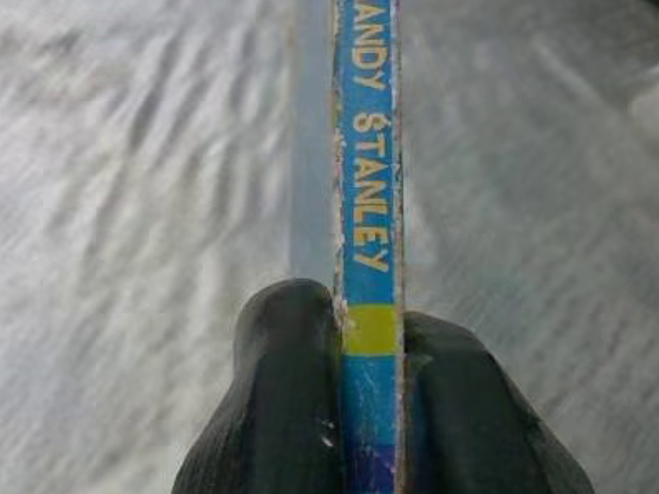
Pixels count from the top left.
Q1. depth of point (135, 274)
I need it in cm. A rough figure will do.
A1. 38 centimetres

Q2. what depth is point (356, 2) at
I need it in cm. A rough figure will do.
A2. 9 centimetres

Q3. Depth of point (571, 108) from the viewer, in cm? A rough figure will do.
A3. 77 centimetres

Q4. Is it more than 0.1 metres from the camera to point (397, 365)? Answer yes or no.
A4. no

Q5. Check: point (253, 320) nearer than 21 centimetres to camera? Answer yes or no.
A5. yes

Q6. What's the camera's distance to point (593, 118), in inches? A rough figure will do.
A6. 30 inches

